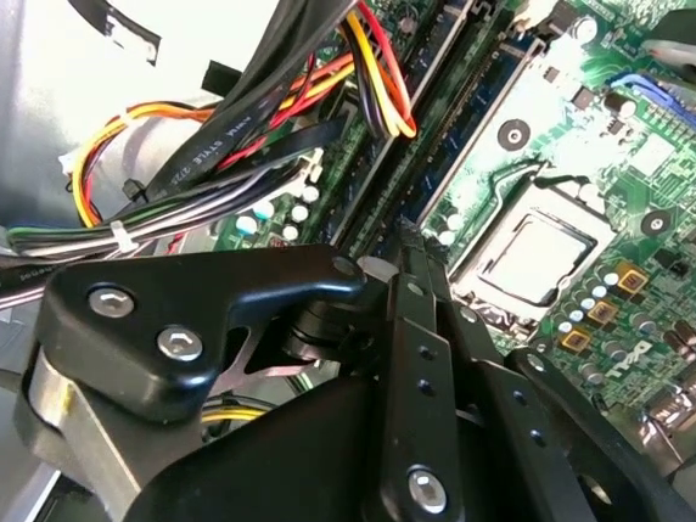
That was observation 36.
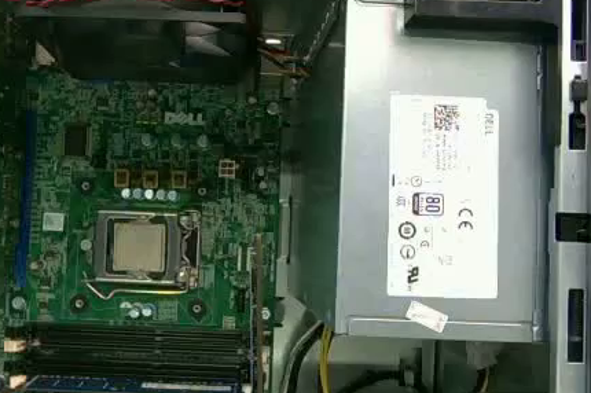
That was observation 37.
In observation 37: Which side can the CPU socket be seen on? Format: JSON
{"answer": "left"}
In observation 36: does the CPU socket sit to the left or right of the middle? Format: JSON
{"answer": "right"}
